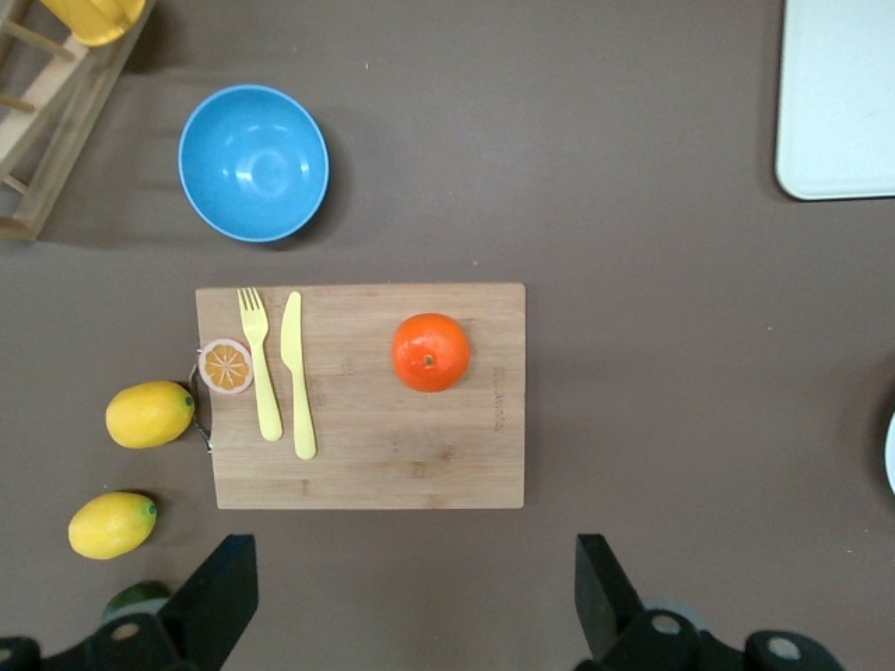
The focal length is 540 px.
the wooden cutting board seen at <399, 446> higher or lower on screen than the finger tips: higher
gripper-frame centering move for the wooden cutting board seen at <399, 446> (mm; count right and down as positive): -45, 83
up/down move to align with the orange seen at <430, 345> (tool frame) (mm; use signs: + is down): -29
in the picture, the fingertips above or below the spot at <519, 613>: above
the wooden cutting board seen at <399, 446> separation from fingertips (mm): 409
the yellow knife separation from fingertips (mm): 417
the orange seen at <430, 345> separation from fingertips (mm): 334
